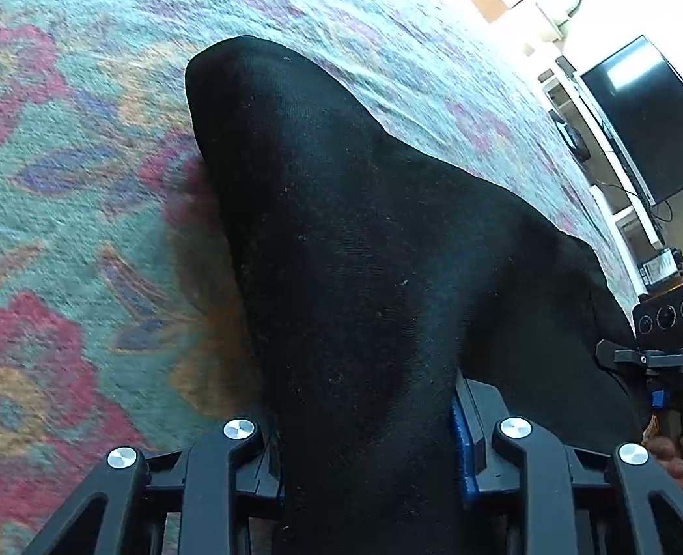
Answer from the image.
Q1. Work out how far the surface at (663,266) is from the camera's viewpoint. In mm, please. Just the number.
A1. 1311

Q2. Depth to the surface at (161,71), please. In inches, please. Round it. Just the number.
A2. 6

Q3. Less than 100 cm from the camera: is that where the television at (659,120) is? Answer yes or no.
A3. no

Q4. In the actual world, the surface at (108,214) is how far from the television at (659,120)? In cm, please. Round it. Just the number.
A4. 207

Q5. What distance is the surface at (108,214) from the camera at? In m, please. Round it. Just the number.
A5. 0.11

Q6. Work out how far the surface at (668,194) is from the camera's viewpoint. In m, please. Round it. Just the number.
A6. 1.27

